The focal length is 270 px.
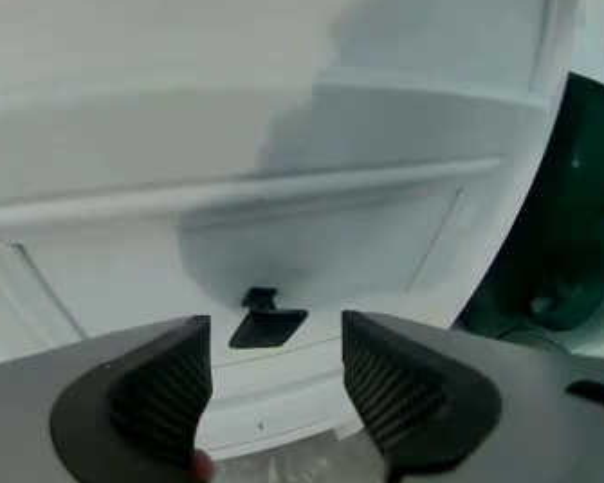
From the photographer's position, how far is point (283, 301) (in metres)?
0.141

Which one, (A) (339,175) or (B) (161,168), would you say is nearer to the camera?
(B) (161,168)

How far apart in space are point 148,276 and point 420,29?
0.462 feet

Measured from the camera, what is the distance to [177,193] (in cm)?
8.3

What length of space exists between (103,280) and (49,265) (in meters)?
0.022

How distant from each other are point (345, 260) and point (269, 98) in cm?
8.7

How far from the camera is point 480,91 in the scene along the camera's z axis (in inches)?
3.95

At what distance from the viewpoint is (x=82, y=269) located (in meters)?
0.088

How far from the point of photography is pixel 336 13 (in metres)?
0.064

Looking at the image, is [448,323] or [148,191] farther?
[448,323]

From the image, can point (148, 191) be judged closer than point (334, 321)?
Yes

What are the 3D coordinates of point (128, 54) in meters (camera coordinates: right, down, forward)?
(-0.046, -0.048, 0.053)

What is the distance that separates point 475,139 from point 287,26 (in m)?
0.106

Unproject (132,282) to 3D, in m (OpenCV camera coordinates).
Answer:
(-0.068, 0.019, 0.100)

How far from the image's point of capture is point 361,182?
10.7 cm

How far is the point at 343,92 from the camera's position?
8.1 centimetres

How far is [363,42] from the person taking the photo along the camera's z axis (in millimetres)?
72

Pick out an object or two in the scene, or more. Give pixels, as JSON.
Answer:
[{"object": "small dark drawer handle", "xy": [267, 323]}]
